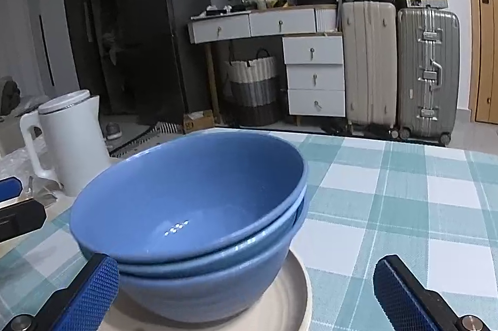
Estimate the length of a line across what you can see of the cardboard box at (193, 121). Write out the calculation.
Actual size ≈ 21.9 cm
Edge pixels: (183, 124), (213, 117)
Apparent size = √((213 − 183)² + (124 − 117)²) = 31 px
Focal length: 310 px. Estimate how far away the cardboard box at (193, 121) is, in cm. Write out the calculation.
Distance from the camera = focal length × actual size ÷ apparent size = 310 × 21.9 ÷ 31 = 219.0 cm
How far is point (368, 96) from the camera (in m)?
1.670
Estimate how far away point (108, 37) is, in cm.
232.2
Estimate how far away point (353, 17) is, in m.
1.485
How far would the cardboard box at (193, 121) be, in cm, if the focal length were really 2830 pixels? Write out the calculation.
Distance from the camera = focal length × actual size ÷ apparent size = 2830 × 21.9 ÷ 31 = 1999.3 cm
